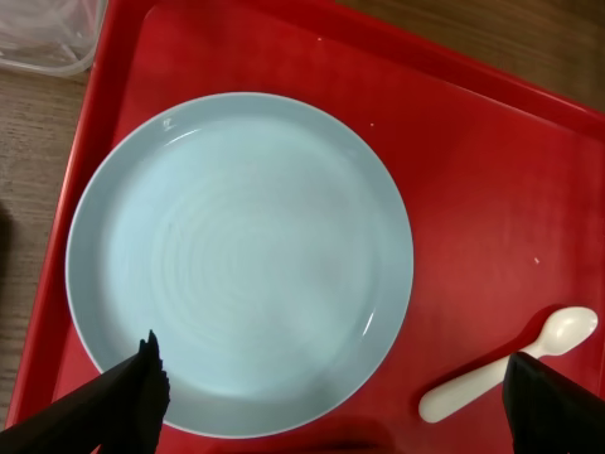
please estimate depth for the round pale blue plate @ (241, 257)
Reply in plain English.
Depth: 9.5 inches.
For this image, is the camera closer to the spot at pixel (204, 255) or not, when compared with the spot at pixel (547, 221)?
Yes.
Find the real distance, not the image one, between the spot at pixel (164, 90) and the round pale blue plate @ (241, 257). Reply in plain English.
My estimate is 4.0 inches.
